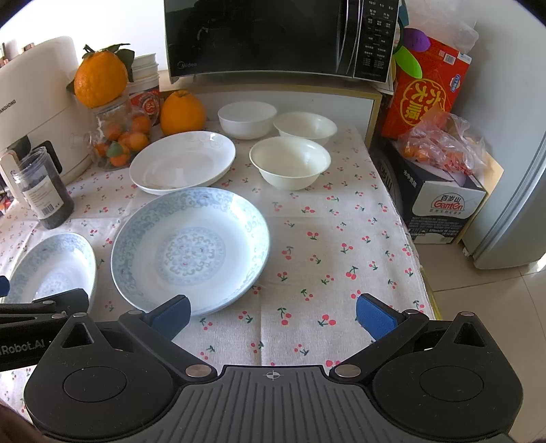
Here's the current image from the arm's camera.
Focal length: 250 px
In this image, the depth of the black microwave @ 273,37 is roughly 37.8 cm.
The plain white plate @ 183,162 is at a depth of 40.7 cm.
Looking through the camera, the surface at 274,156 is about 39.5 cm away.
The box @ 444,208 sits 59.9 cm from the camera.
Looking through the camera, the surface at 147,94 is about 42.1 cm away.
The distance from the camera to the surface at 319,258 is 29.0 cm.
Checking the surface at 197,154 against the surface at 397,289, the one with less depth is the surface at 397,289.
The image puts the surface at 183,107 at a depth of 41.4 cm.
